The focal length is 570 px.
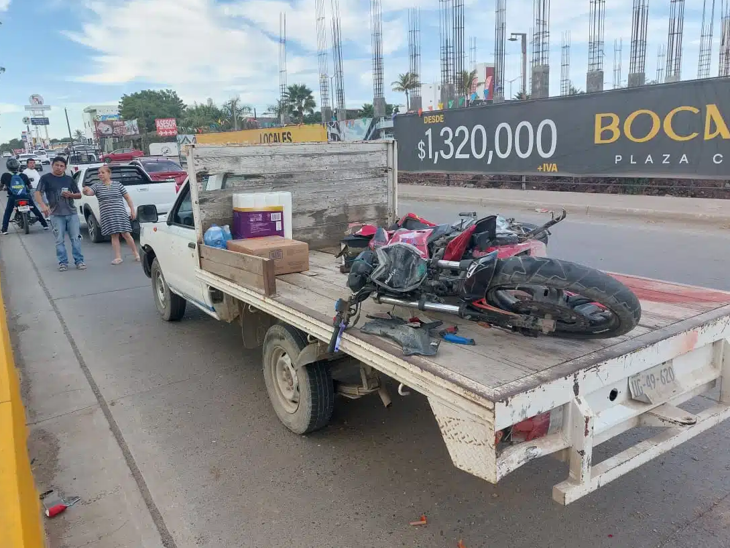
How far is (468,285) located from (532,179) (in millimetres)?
15057

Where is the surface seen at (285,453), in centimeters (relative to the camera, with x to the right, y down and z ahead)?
(-52, 119, 377)

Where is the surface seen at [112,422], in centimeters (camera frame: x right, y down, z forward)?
(-192, 113, 433)

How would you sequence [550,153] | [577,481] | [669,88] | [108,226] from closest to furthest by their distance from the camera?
[577,481] < [108,226] < [669,88] < [550,153]

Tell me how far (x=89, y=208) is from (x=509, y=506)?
506 inches

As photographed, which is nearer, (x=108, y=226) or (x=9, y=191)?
(x=108, y=226)

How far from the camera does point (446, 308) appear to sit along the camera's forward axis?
9.80 feet

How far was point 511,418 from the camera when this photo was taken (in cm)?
216

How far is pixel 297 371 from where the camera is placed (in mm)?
3737

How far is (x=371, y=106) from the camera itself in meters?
62.2

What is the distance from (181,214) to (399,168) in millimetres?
15438

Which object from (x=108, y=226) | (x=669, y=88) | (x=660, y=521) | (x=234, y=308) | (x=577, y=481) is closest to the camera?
(x=577, y=481)

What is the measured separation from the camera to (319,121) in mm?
60726

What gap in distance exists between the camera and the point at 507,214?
13.2 m

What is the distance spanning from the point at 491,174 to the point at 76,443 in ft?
49.7

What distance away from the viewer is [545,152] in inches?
598

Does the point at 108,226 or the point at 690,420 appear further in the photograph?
the point at 108,226

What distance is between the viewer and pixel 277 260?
176 inches

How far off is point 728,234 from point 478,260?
30.6ft

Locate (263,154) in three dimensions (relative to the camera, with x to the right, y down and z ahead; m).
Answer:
(-0.92, -1.09, 5.16)

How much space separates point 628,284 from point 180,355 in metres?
4.16

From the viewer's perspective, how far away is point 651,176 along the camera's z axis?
42.3ft
